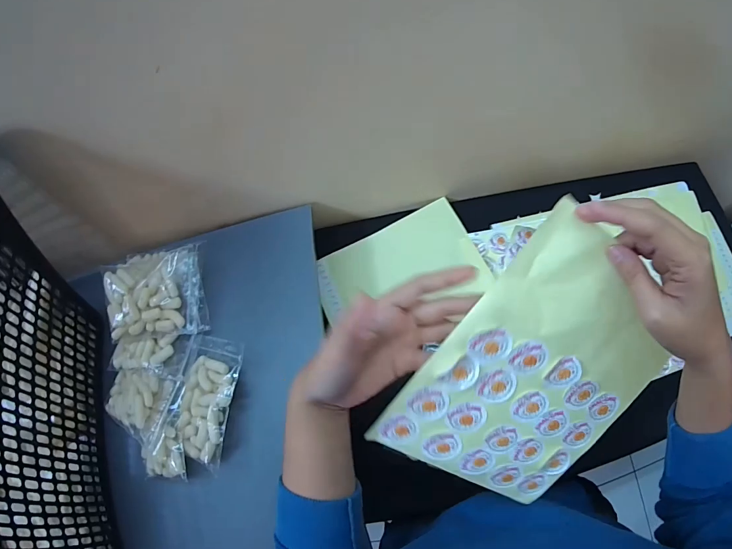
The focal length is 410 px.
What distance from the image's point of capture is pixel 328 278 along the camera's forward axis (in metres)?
0.54

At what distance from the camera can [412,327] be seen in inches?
11.04

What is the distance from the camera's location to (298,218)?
1.648 feet

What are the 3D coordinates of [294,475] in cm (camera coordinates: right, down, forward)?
(-6.3, 15.1, 28.0)

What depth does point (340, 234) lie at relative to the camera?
0.56m

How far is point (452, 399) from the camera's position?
25.9 centimetres

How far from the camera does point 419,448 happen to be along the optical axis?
27.4 cm

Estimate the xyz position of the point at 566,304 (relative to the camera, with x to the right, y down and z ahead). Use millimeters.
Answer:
(125, 20, 233)

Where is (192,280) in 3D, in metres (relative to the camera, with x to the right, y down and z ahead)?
(-0.216, 0.010, 0.467)

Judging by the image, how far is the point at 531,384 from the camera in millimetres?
256

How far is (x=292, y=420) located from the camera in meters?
0.28

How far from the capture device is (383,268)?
520 mm

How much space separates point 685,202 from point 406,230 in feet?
1.39
